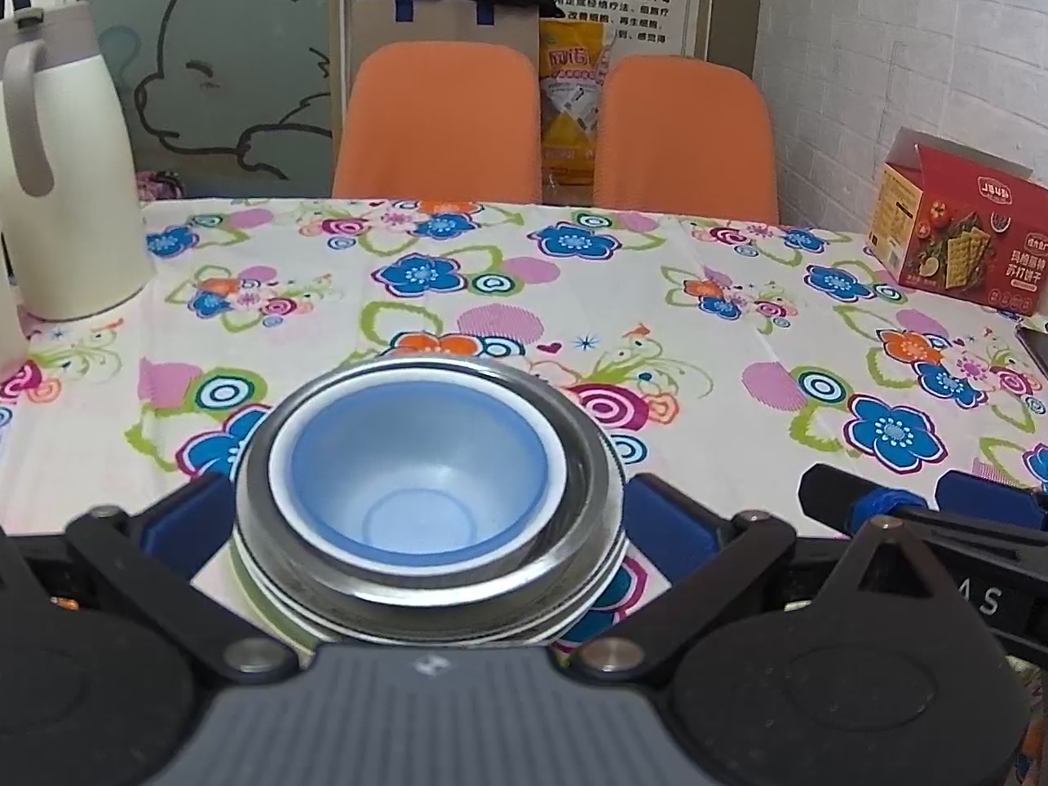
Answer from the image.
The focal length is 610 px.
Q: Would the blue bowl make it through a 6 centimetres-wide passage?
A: Nope.
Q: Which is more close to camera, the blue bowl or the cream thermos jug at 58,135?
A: The blue bowl.
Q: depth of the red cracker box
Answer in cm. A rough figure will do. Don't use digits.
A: Forty-eight centimetres.
